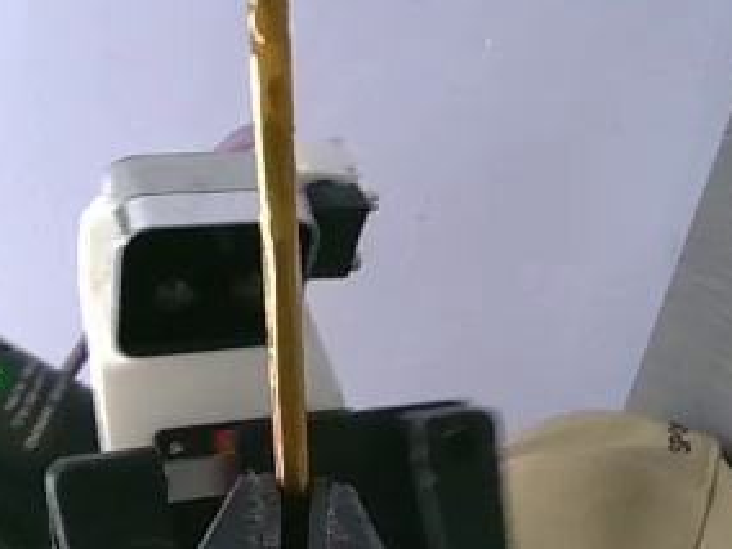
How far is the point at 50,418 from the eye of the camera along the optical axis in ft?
0.903

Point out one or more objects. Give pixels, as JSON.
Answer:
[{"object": "gold strip", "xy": [266, 81]}]

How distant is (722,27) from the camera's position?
737 millimetres

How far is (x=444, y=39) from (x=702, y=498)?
1.247 feet

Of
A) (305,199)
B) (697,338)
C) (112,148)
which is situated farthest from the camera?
(112,148)

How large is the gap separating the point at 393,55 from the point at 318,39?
5.4cm

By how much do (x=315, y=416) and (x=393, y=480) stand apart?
23 millimetres

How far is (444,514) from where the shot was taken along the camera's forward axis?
0.213 metres

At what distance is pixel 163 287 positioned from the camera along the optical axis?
0.217m

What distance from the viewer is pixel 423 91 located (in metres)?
0.741

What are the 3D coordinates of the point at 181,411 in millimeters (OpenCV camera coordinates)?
(-42, 31, 228)

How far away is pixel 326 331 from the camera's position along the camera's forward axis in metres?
0.761

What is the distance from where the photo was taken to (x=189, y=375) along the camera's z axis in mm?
228

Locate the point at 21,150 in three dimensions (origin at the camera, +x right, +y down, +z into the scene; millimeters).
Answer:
(-249, -88, 730)

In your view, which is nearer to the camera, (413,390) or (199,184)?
(199,184)

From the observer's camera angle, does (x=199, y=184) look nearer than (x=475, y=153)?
Yes

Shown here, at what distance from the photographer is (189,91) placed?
0.730m

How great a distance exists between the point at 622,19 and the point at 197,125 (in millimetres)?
308
